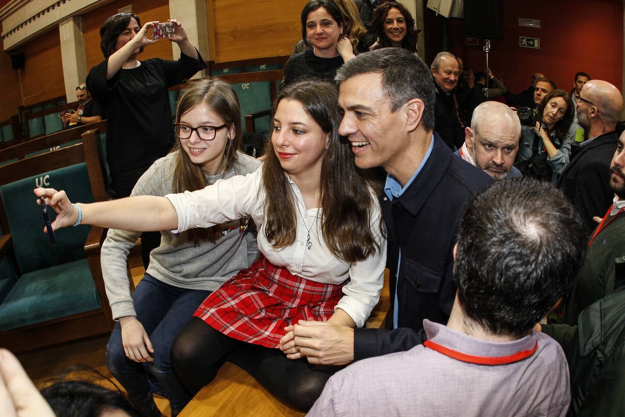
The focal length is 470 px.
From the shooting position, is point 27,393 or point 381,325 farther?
point 381,325

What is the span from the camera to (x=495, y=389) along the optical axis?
824 millimetres

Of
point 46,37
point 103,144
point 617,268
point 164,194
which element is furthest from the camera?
point 46,37

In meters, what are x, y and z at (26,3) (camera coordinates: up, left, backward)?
(3.86, 5.38, -8.91)

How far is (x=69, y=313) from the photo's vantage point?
2.06m

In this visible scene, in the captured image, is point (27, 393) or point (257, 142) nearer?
point (27, 393)

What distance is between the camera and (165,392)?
6.05 feet

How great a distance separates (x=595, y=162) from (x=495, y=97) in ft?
12.3

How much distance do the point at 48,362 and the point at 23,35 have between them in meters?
8.99

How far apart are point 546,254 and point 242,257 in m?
1.29

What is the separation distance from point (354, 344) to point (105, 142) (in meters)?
2.61

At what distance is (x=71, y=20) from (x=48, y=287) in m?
7.25

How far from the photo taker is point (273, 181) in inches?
61.6

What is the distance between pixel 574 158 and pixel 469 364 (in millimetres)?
2326

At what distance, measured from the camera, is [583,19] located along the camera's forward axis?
702cm

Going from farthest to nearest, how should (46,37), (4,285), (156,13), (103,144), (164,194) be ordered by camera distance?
(46,37) → (156,13) → (103,144) → (4,285) → (164,194)

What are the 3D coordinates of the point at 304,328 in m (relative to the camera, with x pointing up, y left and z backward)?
(-0.33, 0.02, -1.29)

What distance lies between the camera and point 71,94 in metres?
8.12

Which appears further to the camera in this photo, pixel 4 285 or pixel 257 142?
pixel 257 142

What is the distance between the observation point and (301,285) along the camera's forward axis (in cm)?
162

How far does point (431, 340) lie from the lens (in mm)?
865

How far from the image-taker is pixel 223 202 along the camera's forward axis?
4.95 ft

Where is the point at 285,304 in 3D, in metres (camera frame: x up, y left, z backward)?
(-0.33, 0.09, -1.64)
